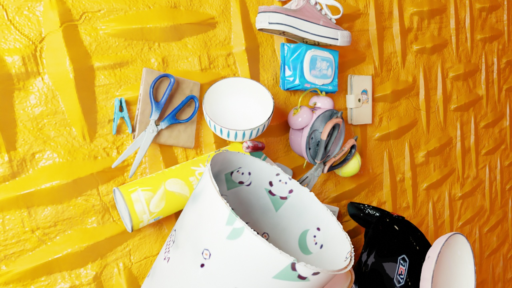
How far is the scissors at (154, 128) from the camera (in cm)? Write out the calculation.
Edge pixels: (175, 78), (128, 176)
True size across the view ≈ 16.6 cm
Apparent size = √((175 − 128)² + (176 − 78)²) = 109 px
Focal length ≈ 370 px
Depth = focal length × true size / apparent size = 370 × 16.6 / 109 = 56.3 cm
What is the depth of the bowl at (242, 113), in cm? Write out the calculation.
Edge pixels: (202, 109), (273, 109)
True size across the view ≈ 12.0 cm
Apparent size = 273 − 202 = 71 px
Depth = focal length × true size / apparent size = 370 × 12.0 / 71 = 62.5 cm
